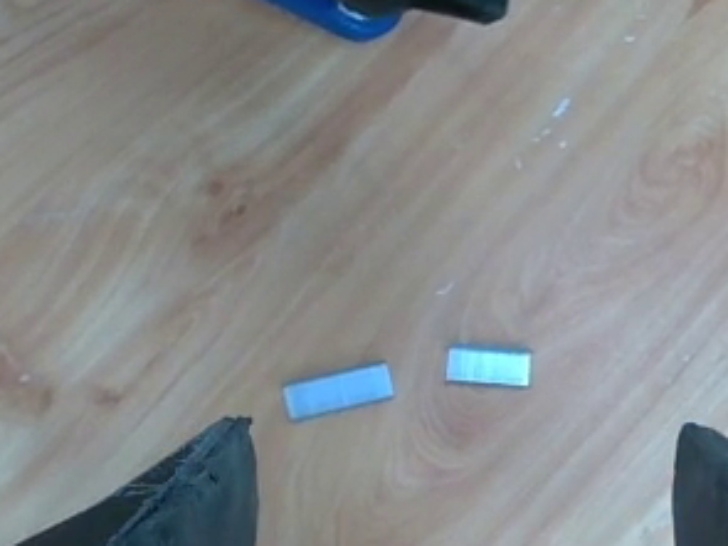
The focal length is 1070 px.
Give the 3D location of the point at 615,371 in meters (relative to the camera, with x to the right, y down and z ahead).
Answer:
(0.089, 0.035, 0.369)

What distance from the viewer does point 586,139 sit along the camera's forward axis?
0.382 metres

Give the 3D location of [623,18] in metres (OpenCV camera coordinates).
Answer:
(0.096, -0.094, 0.391)

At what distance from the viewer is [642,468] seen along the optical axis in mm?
364

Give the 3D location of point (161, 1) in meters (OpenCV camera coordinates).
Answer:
(-0.068, -0.093, 0.380)

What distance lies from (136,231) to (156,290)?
2.1cm

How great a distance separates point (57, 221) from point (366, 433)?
0.124 metres

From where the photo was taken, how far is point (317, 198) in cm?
37.2

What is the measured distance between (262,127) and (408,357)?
3.68 inches

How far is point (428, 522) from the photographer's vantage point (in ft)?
1.170

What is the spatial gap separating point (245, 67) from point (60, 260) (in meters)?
0.090

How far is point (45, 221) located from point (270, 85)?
88 millimetres

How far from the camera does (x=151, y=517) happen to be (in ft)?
0.345

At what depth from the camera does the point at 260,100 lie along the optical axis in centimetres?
37.6

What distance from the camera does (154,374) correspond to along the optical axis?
14.13 inches

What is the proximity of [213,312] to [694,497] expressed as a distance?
0.252 meters

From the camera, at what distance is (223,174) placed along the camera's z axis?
37.1cm

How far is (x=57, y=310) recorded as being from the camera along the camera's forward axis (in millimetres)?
360
